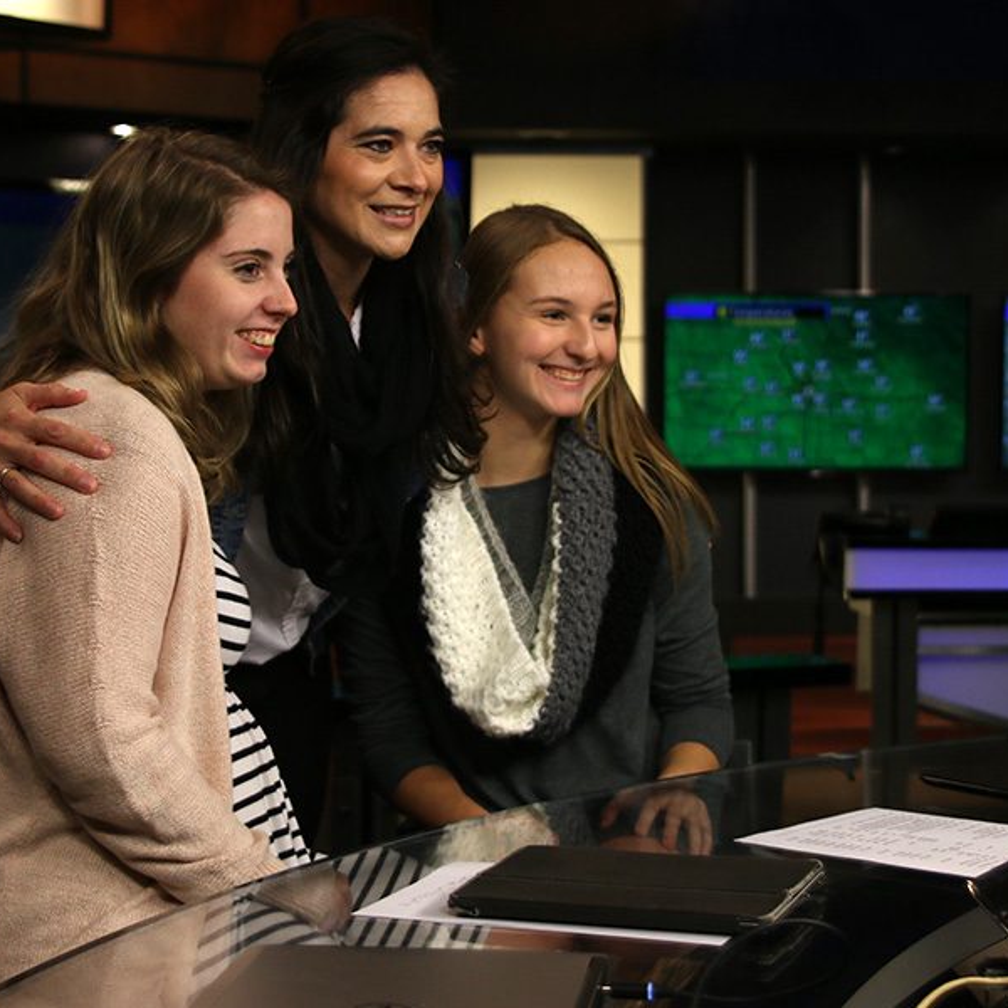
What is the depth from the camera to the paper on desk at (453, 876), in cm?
113.8
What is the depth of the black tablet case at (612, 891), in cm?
110.9
